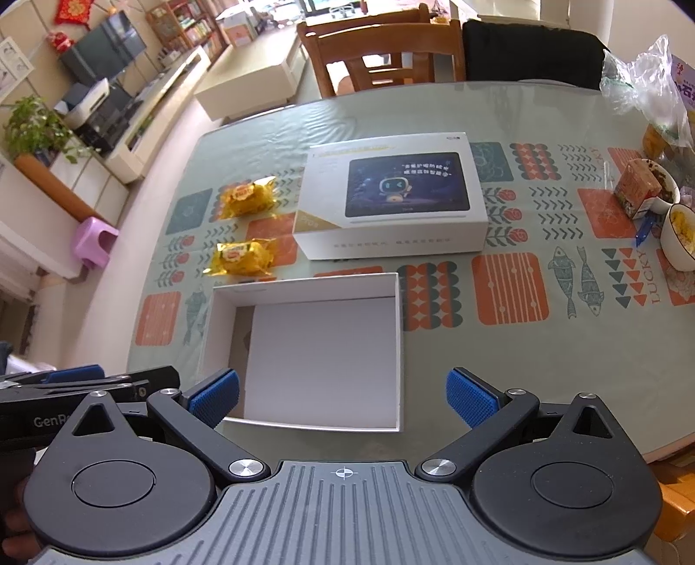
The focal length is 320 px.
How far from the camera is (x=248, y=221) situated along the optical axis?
1.797 ft

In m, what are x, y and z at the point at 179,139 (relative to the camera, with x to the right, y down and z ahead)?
(-1.356, -1.317, 2.221)

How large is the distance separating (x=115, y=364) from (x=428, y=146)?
1851 millimetres

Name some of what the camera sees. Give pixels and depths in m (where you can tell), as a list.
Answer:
- open white box (304, 285): 0.411 m
- white bowl (680, 237)
- box lid (395, 196): 0.401 m
- small carton (639, 187)

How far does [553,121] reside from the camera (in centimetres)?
48.8

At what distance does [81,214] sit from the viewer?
1755 millimetres

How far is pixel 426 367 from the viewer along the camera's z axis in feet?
1.25

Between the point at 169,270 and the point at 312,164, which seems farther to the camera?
the point at 169,270

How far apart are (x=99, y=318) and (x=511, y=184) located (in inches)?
87.53

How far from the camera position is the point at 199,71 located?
2.57 meters

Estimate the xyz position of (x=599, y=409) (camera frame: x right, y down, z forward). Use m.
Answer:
(0.074, 0.032, 0.068)

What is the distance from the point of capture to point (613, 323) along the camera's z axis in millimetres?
329

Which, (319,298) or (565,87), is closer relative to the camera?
(319,298)

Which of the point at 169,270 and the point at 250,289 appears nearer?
the point at 250,289

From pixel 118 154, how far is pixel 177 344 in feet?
7.35

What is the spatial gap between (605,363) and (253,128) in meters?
0.82

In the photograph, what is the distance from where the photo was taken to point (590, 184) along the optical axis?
0.41 meters

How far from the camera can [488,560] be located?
0.03 metres
